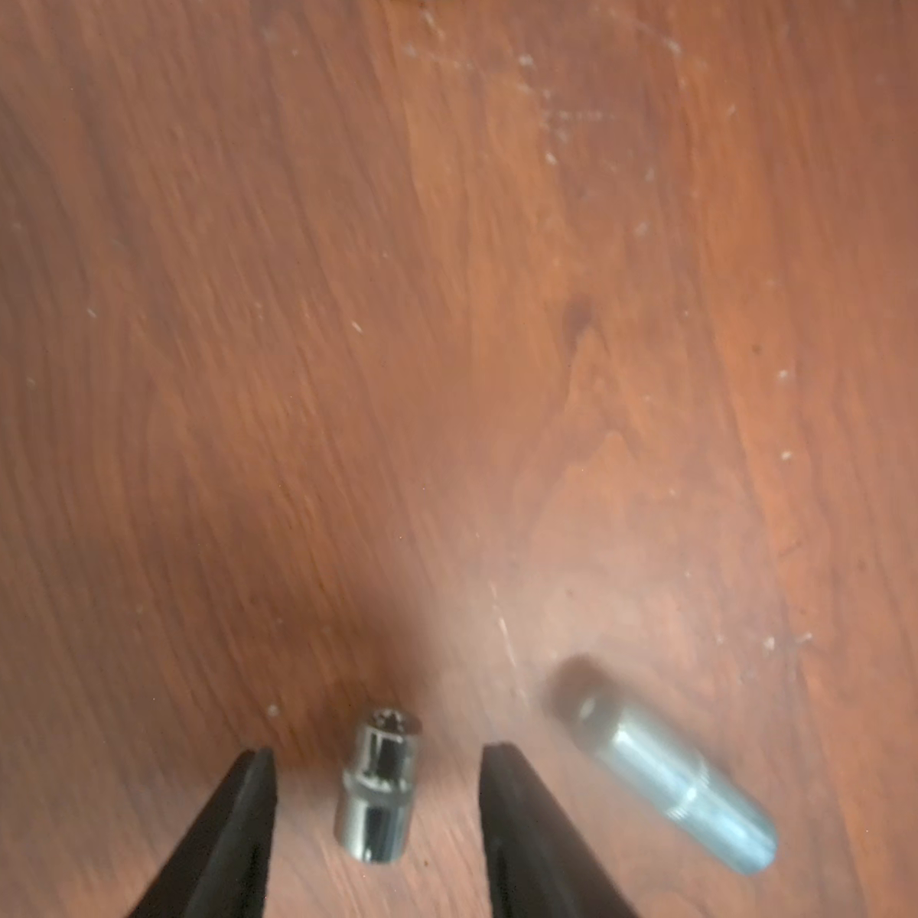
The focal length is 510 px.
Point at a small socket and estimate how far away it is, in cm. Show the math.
Pixel: (375, 805)
Opposite edges: (342, 779), (413, 791)
Size in pixels = sqrt((413 - 342)**2 + (791 - 779)**2) = 72 px
Physical size ~ 1.6 cm
Depth = focal length * physical size / size in pixels = 510 * 1.6 / 72 = 11.3 cm
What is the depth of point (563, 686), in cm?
12.9
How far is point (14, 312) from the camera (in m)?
0.110
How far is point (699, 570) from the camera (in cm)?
12.9
